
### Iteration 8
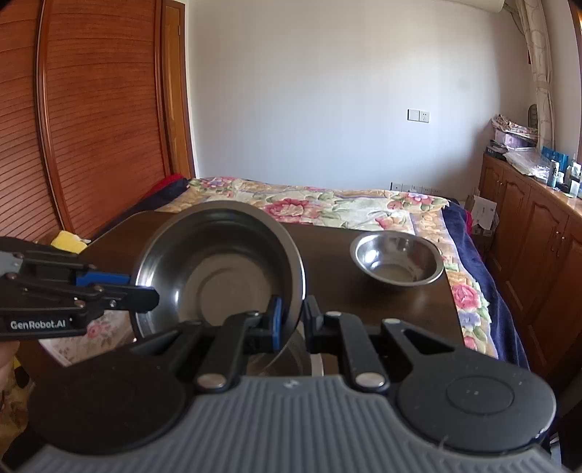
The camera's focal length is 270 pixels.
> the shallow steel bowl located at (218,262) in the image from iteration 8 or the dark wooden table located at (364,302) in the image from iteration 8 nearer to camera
The shallow steel bowl
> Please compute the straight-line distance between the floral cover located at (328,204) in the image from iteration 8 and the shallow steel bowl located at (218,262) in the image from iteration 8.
1104 millimetres

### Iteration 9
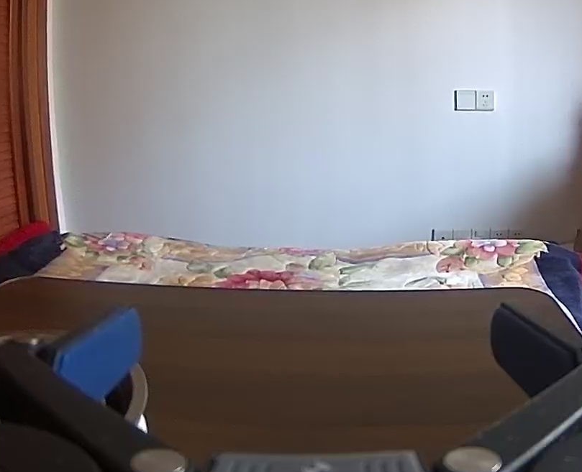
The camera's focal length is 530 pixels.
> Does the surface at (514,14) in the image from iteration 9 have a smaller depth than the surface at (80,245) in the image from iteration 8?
No
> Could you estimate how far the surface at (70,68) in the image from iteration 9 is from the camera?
2236 millimetres
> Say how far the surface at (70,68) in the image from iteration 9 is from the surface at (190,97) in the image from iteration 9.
624 millimetres
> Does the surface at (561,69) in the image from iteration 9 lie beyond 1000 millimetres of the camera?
Yes
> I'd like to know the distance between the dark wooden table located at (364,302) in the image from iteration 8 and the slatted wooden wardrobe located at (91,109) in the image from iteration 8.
1159 millimetres
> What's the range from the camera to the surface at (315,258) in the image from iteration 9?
1493 millimetres
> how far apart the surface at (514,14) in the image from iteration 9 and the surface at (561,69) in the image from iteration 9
309 millimetres
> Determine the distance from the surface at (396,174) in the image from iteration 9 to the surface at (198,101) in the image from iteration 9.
896 millimetres
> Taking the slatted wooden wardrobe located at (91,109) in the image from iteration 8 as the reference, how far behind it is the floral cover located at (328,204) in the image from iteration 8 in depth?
499 millimetres
